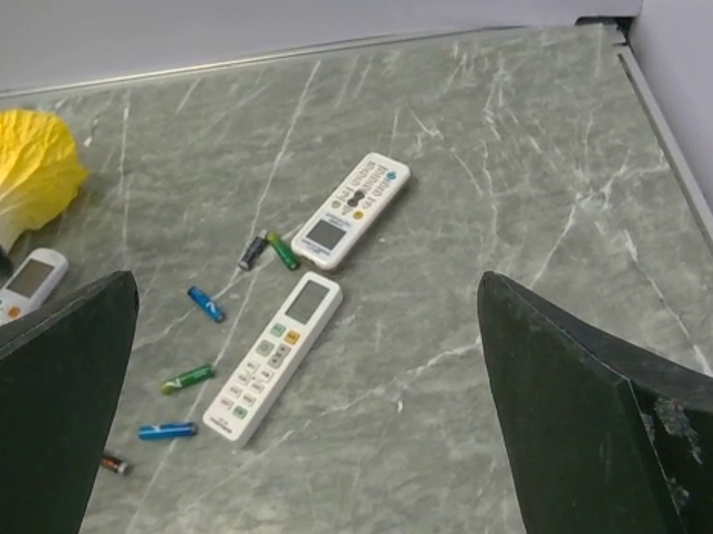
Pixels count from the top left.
so is the white remote control near (280, 346) left of the tool tip or what
=> yes
The white remote control near (280, 346): still ahead of the fingertips after they advance 30 centimeters in the direction they face?
=> no
